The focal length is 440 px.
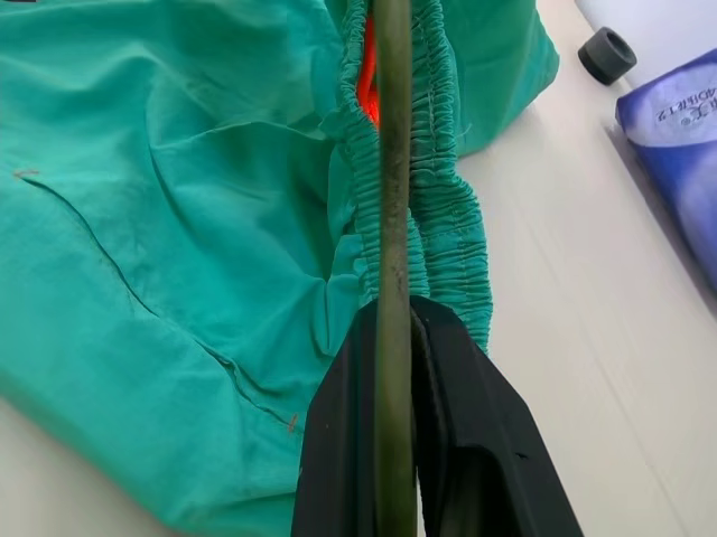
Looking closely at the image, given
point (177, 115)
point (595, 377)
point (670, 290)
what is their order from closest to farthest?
point (177, 115), point (595, 377), point (670, 290)

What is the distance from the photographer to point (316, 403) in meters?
0.07

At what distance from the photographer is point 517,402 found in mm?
68

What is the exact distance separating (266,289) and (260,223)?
29mm

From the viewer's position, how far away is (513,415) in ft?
0.21

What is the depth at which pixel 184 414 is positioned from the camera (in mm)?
147

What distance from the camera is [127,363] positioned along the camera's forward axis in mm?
144

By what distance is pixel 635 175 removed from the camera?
45.7 centimetres

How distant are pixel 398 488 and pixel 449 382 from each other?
1.7cm

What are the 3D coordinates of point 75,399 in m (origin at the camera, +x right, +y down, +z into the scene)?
(-0.085, 0.040, 0.133)

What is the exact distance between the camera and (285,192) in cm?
20.4

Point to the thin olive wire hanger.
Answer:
(392, 167)

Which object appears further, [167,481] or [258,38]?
[258,38]

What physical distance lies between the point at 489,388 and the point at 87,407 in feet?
0.41

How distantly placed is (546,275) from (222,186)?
0.23m

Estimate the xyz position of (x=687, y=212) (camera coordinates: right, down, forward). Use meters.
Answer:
(0.309, -0.052, 0.407)

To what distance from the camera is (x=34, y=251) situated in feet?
0.47

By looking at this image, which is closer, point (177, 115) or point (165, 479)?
point (165, 479)
